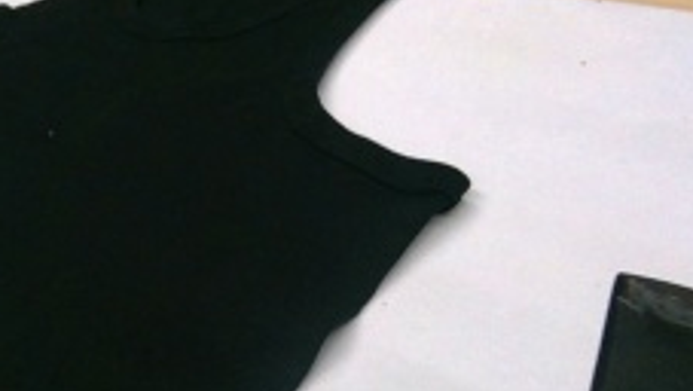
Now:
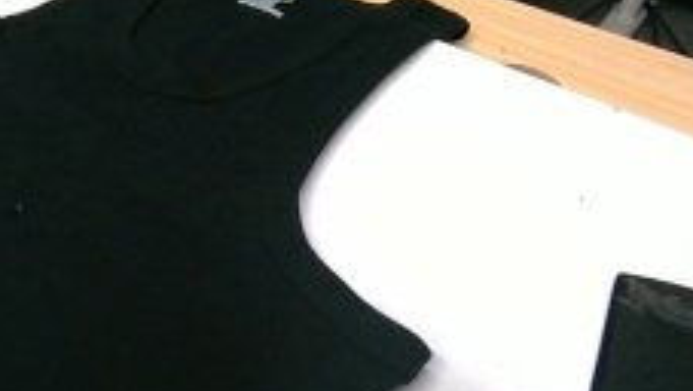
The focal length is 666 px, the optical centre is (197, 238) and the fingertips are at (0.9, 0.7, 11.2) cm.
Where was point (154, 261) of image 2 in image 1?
[187, 153]
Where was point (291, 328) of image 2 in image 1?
[329, 182]
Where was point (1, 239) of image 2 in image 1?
[36, 158]
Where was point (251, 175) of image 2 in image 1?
[269, 83]
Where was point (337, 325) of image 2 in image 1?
[372, 174]
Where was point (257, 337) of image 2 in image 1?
[298, 194]
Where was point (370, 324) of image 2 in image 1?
[404, 168]
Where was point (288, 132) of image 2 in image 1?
[297, 50]
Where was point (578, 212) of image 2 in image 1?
[582, 71]
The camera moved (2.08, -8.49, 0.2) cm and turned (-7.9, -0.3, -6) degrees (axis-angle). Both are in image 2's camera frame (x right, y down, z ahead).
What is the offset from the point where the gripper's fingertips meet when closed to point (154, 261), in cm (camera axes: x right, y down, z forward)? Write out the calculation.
In image 1: (187, 153)
Lens distortion: small
Without the rotation = (187, 153) rotated by (7.9, 0.3, 6) degrees = (204, 57)
Disparity in y = 57 - 261 = -204 px
Pixels from centre = 57 - 238 = -181 px
Depth = (focal length * move down - pixels from centre * move ahead) / disparity = (666 * (-8.49) - (-181) * 0.2) / (-204) = (-5654.34 - (-36.2)) / (-204) = -5618.14 / (-204) = 27.5 cm
Right of the camera = (x - centre x) * depth / focal length = (154 - 197) * 27.5 / 666 = -1.8 cm
Down from the camera = (y - centre y) * depth / focal length = (261 - 238) * 27.5 / 666 = 0.9 cm
From the fingertips = (right, down, depth) - fingertips = (-1.8, 0.9, 27.5) - (0.9, 0.7, 11.2) = (-2.7, 0.2, 16.3) cm
Would the fingertips close on that exact spot? no
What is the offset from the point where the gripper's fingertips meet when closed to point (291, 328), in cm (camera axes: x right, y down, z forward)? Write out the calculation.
In image 1: (329, 182)
Lens distortion: small
Without the rotation = (329, 182) rotated by (7.9, 0.3, 6) degrees = (345, 103)
Disparity in y = 103 - 328 = -225 px
Pixels from centre = 103 - 238 = -135 px
Depth = (focal length * move down - pixels from centre * move ahead) / disparity = (666 * (-8.49) - (-135) * 0.2) / (-225) = (-5654.34 - (-27)) / (-225) = -5627.34 / (-225) = 25.0 cm
Right of the camera = (x - centre x) * depth / focal length = (291 - 197) * 25.0 / 666 = 3.5 cm
Down from the camera = (y - centre y) * depth / focal length = (328 - 238) * 25.0 / 666 = 3.4 cm
From the fingertips = (right, down, depth) - fingertips = (3.5, 3.4, 25.0) - (0.9, 0.7, 11.2) = (2.6, 2.7, 13.8) cm
Would the fingertips close on that exact spot? no
